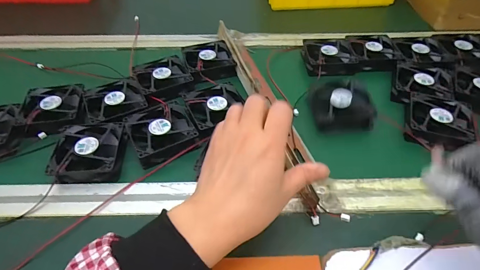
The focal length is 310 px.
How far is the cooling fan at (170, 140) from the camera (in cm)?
41.8
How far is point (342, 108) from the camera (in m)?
0.434
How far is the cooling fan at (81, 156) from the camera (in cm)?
39.3
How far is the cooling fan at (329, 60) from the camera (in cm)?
53.5
